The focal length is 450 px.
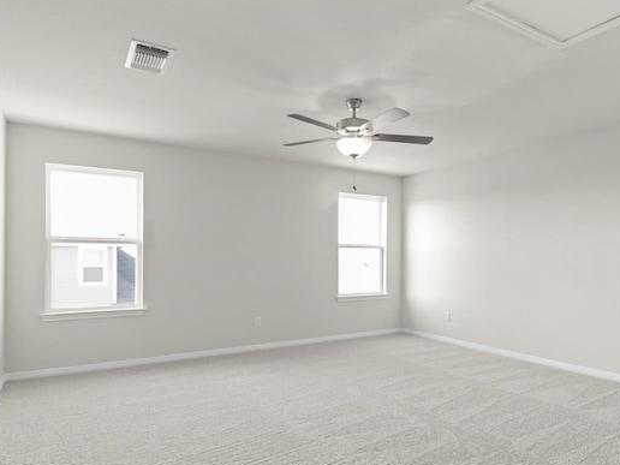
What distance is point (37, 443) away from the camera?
2.96 m

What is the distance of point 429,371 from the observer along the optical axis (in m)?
4.67

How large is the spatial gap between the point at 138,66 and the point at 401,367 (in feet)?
12.5

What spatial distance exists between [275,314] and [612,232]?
12.8 feet

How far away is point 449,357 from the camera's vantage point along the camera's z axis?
532 cm

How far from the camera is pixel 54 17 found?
2447 mm

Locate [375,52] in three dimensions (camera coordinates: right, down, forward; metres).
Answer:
(0.41, -1.13, 2.81)

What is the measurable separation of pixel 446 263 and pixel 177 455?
15.0 ft

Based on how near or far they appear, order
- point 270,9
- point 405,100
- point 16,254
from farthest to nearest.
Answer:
point 16,254, point 405,100, point 270,9

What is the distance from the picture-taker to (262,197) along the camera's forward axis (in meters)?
5.88

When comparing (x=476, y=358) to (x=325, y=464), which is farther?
(x=476, y=358)

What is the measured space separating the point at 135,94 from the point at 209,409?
2.56m

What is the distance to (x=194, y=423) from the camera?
330 cm

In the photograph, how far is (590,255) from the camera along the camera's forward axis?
4.60 metres

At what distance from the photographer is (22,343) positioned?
4459 mm

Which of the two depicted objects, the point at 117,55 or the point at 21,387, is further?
the point at 21,387

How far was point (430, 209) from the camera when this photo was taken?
6.62 metres

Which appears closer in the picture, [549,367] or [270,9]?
[270,9]

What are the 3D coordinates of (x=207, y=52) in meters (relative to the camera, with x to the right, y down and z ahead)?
(-0.65, -1.14, 2.85)

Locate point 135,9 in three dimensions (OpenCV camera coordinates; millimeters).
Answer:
(-906, -1160, 2352)

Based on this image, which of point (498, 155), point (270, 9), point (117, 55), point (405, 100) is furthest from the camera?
point (498, 155)

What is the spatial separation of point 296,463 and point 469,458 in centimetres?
104

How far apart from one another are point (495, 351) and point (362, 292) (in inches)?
81.1
